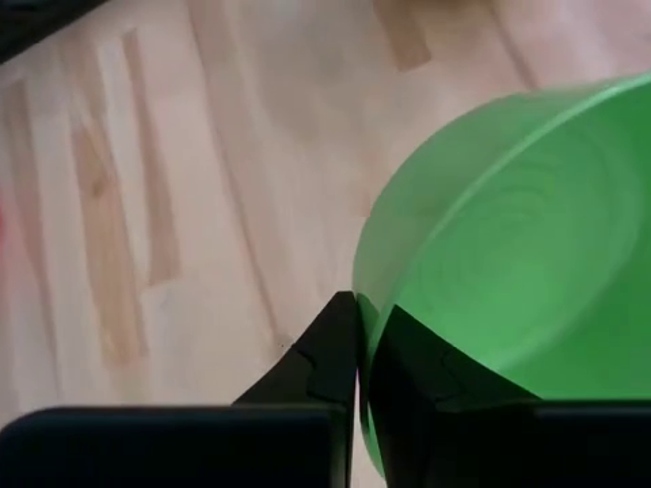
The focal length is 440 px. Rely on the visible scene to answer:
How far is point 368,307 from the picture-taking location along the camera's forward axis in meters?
0.092

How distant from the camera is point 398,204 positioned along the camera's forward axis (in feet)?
0.352

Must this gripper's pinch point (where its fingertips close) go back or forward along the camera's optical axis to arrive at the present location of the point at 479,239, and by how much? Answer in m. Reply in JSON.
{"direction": "forward", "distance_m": 0.025}

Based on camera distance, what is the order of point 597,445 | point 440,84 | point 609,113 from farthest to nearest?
point 440,84
point 609,113
point 597,445

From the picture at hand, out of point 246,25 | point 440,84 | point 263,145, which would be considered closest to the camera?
point 440,84

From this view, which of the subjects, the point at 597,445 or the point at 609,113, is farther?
the point at 609,113

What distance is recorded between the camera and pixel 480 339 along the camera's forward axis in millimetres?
149

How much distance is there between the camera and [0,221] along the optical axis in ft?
1.327

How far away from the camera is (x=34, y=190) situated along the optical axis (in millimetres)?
399

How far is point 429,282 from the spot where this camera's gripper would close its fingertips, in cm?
3.3

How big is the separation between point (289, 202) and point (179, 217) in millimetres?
92

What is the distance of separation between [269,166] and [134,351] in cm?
17.3

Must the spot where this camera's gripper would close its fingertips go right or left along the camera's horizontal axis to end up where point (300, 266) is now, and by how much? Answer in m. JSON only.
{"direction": "left", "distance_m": 0.028}

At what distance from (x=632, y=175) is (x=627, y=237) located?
23 millimetres

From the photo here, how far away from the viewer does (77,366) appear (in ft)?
1.139

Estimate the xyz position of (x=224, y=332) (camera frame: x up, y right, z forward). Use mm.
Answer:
(-63, -72, 313)

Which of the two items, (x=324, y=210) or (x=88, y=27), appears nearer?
(x=324, y=210)

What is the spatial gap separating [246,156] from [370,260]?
251 millimetres

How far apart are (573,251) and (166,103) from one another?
335 millimetres

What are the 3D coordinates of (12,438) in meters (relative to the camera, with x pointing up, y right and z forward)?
(-0.015, -0.025, 0.035)

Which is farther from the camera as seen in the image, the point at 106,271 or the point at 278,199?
the point at 106,271

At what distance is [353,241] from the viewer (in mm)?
297

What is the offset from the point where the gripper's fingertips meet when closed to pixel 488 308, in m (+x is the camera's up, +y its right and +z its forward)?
(-0.003, 0.044, 0.037)

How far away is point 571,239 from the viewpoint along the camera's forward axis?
5.58 inches

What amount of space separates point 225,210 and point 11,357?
0.229 metres

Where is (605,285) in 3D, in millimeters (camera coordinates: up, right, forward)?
(-14, 96, 149)

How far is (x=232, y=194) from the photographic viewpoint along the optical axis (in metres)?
0.333
